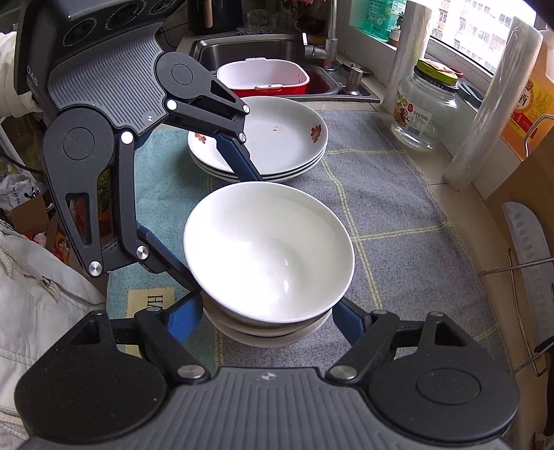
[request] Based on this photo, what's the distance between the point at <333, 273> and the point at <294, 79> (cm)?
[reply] 57.6 centimetres
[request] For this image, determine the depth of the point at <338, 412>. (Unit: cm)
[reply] 4.1 centimetres
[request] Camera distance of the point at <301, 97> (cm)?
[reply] 43.8 centimetres
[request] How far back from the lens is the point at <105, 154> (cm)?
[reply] 10.7 centimetres
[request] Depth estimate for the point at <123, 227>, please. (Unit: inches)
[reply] 4.5 inches
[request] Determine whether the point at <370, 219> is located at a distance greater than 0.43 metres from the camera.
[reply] no
